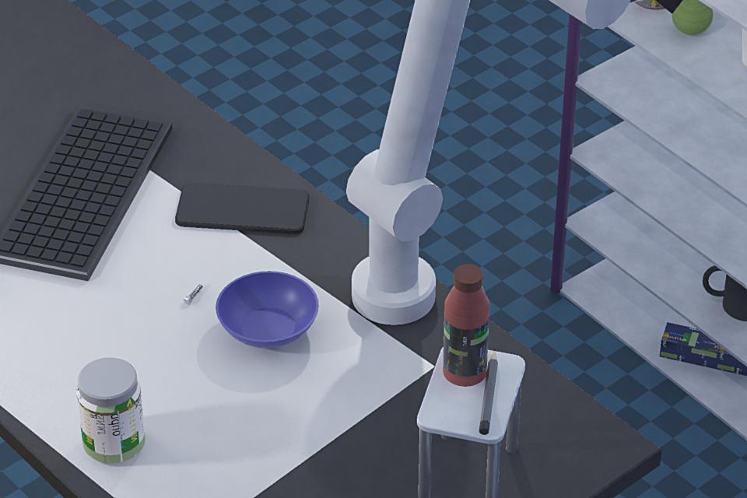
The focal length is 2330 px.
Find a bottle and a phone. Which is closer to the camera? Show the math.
Bottle: at (466, 328), depth ≈ 242.1 cm
Phone: at (242, 208), depth ≈ 288.2 cm
Comparison: 242.1 < 288.2
Closer to the camera: bottle
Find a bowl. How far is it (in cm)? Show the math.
Position in the image: (267, 308)
Endpoints: (215, 309), (317, 309)
Apparent size = 317 - 215 = 102 px
Real size ≈ 11.9 cm
Depth = focal length × real size / apparent size = 2330 × 11.9 / 102 = 271.8 cm
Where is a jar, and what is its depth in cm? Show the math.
Position in the image: (110, 410)
Endpoints: (105, 358), (115, 462)
Apparent size = √((115 - 105)² + (462 - 358)²) = 104 px
Real size ≈ 11.7 cm
Depth = focal length × real size / apparent size = 2330 × 11.7 / 104 = 262.1 cm
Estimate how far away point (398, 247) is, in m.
2.681
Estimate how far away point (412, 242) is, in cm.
268.8
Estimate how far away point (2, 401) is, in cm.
264.8
